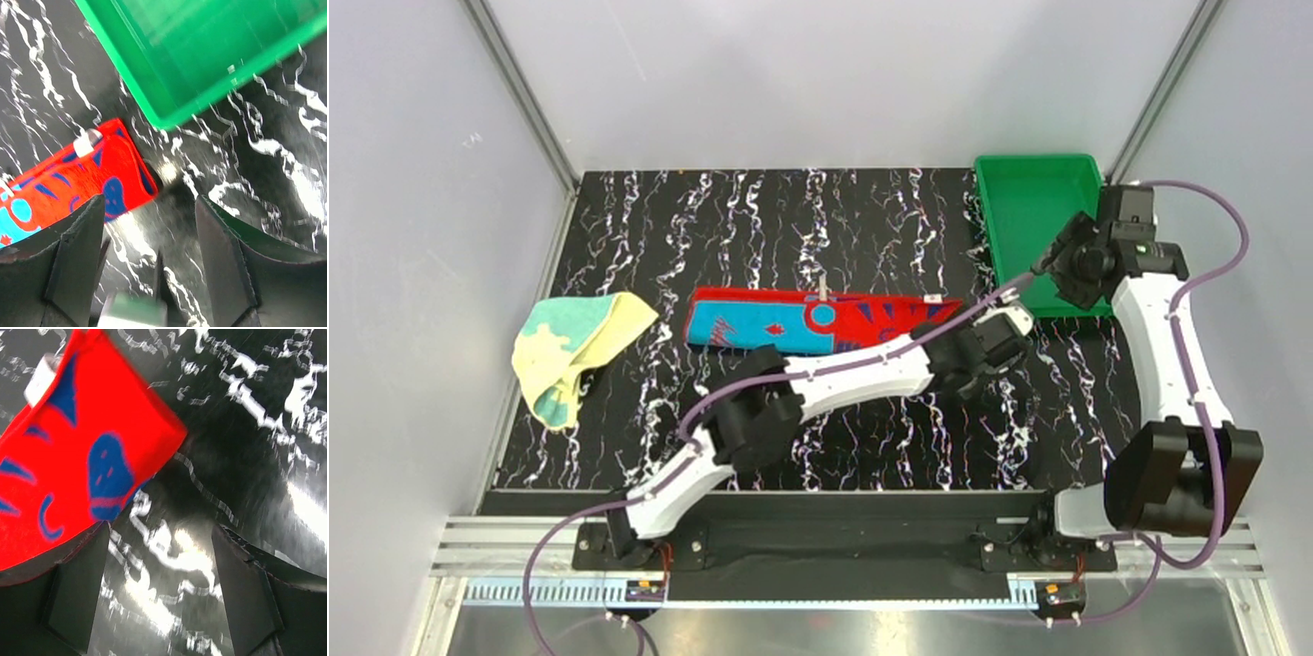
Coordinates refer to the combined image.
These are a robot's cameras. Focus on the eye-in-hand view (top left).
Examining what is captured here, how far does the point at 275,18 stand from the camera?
261 mm

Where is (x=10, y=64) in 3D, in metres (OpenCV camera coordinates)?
(-0.229, -0.148, 0.388)

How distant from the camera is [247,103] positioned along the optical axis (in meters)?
0.29

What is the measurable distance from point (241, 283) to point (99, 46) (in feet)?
1.08

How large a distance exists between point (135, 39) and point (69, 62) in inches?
4.04

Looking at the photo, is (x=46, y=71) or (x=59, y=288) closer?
(x=59, y=288)

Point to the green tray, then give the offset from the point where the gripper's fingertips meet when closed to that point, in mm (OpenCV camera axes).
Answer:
[218,47], offset (66, -143, 137)

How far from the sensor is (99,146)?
0.36 meters

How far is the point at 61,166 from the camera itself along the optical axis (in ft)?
1.29

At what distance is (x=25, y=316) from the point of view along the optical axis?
0.06m

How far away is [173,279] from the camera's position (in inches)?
15.17

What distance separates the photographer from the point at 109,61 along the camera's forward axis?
13.12 inches

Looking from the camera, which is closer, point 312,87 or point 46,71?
point 312,87

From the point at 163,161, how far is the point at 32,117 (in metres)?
0.22

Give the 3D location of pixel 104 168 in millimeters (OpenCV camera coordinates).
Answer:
(-81, 6, 368)

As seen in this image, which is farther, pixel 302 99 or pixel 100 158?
pixel 100 158

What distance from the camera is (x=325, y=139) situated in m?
0.28

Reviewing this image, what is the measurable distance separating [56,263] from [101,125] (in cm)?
30.0
